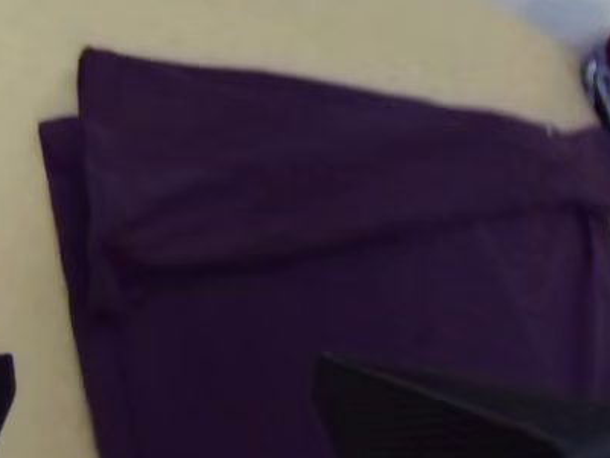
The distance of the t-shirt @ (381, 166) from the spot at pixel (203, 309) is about 6.6 inches.
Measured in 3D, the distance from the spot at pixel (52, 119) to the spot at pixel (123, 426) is 6.5 inches.
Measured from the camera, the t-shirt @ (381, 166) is 14.1 inches away.
